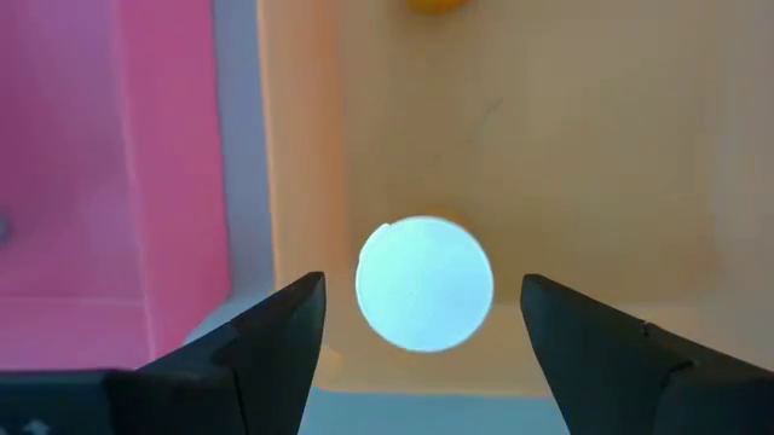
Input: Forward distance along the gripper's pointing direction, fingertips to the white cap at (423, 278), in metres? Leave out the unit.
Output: 0.024
